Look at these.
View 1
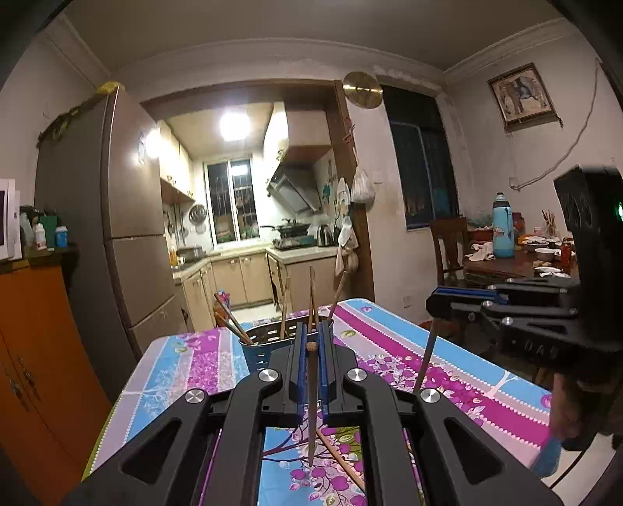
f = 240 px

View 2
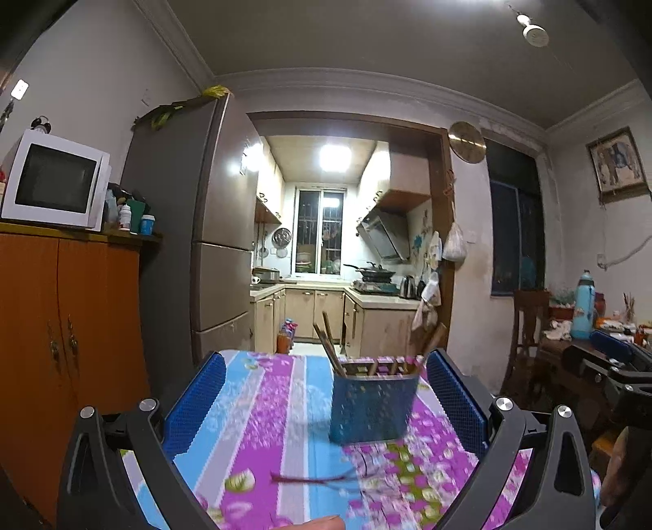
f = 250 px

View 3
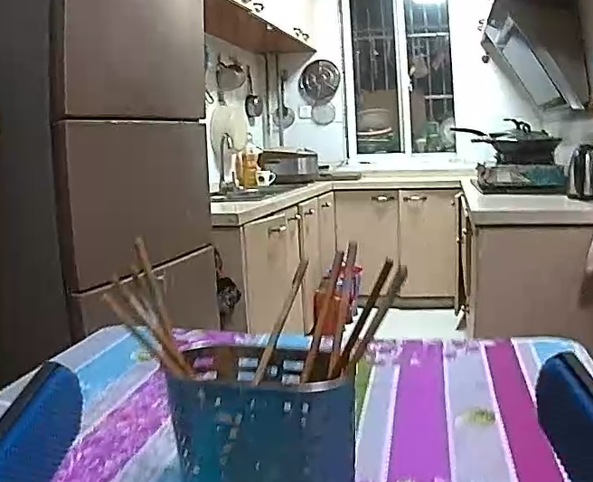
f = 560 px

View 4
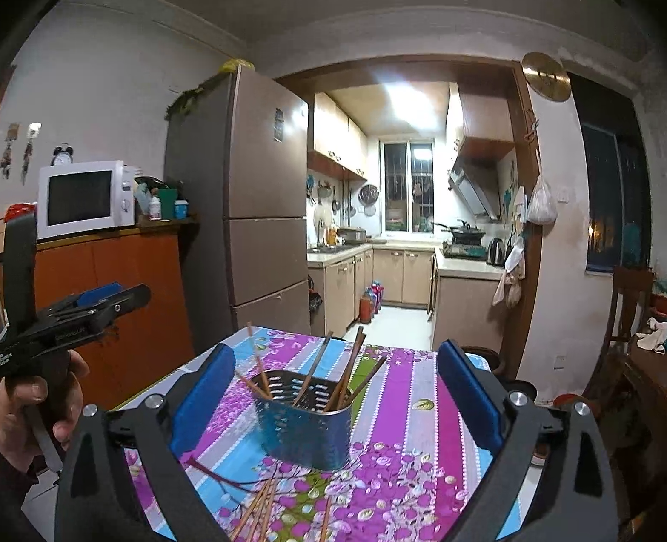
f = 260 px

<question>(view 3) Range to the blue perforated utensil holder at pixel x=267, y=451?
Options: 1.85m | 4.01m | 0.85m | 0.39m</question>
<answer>0.39m</answer>
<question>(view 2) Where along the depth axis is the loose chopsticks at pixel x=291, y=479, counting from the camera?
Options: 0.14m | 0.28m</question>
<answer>0.28m</answer>
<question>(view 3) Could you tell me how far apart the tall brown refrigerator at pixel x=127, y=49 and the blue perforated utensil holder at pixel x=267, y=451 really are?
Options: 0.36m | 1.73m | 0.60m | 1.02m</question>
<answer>1.02m</answer>
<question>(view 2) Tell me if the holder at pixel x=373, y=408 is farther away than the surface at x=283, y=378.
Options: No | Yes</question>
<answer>No</answer>
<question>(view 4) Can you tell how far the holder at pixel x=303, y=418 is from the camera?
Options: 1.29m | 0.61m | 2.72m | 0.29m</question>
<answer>0.29m</answer>
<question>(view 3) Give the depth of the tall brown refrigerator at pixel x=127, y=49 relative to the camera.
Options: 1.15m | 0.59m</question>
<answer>1.15m</answer>
